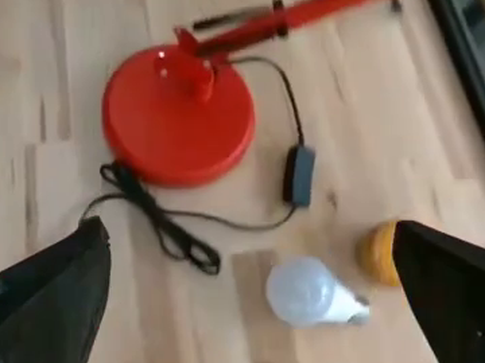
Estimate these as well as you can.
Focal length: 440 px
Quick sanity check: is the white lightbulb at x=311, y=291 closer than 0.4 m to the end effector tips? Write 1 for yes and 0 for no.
1
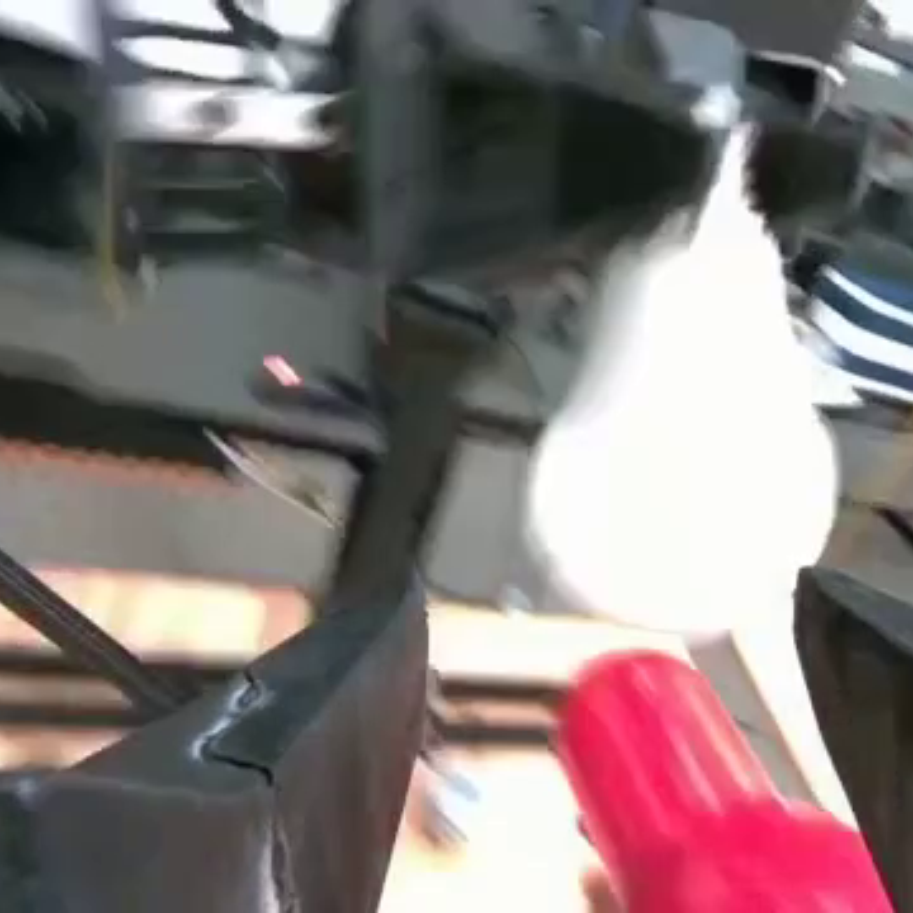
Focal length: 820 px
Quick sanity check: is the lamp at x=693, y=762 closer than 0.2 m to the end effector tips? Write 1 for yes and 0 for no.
1
